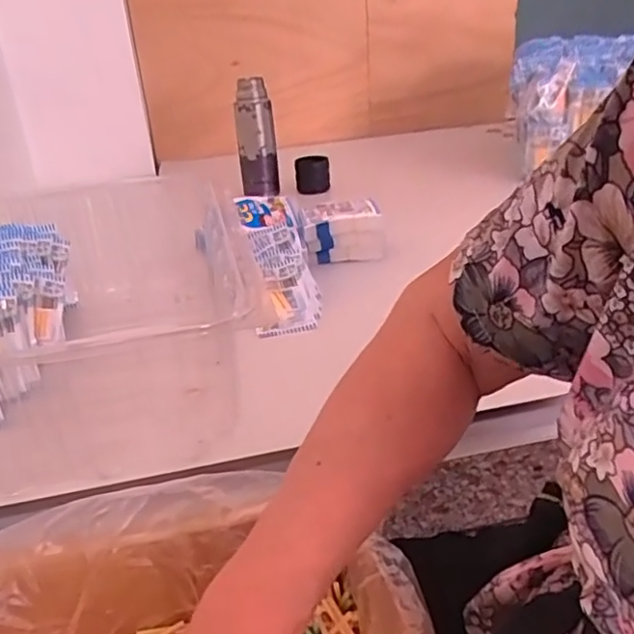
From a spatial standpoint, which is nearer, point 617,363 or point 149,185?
point 617,363

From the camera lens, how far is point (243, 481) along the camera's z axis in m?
0.425

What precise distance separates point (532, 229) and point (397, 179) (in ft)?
3.894

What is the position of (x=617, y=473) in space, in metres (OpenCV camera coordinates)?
(0.109, 0.057, 0.228)

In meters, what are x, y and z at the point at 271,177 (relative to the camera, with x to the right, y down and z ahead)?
(-0.083, -0.257, 1.146)

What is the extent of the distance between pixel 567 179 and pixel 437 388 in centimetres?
13.0

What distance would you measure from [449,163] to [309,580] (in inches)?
51.00

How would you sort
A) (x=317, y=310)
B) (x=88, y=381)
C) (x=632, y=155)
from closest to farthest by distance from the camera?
(x=632, y=155) < (x=88, y=381) < (x=317, y=310)

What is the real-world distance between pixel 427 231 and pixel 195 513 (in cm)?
109.9

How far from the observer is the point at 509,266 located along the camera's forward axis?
12.10 inches

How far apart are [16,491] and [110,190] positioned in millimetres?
957

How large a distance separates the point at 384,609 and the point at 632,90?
294 millimetres

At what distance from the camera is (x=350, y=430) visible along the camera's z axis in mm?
343

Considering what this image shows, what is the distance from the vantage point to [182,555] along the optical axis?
15.93 inches

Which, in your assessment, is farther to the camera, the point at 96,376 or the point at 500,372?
the point at 96,376

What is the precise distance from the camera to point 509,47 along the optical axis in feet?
5.225

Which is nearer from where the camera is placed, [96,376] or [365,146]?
[96,376]

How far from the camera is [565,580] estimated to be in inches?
13.67

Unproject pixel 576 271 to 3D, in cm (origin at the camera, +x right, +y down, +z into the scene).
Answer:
(11.6, -2.0, 28.1)

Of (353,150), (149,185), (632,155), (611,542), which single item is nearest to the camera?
(611,542)

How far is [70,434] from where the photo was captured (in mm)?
510

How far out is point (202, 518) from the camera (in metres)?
0.406

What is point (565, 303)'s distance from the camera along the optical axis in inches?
11.40
